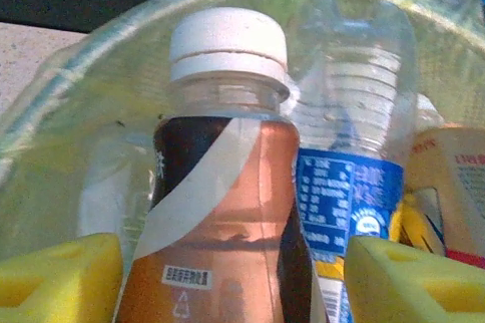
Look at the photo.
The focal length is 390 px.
In the gripper's frame, where vertically is the orange-brown label @ (227, 252) compared with the gripper's line of pointing? Give it in centimetres. -> Jog 1.0 cm up.
How far forward must the end effector still travel before its fingertips come level with the blue-labelled bottle @ (348, 196)? Give it in centimetres. -> Looks like 3.5 cm.
Would you say the blue-labelled bottle @ (348, 196) is left or right of the gripper? -> Hmm, right.
How far to the side of the end effector does the orange-brown label @ (227, 252) lie? Give it in centimetres. -> 0.1 cm to the left or so.
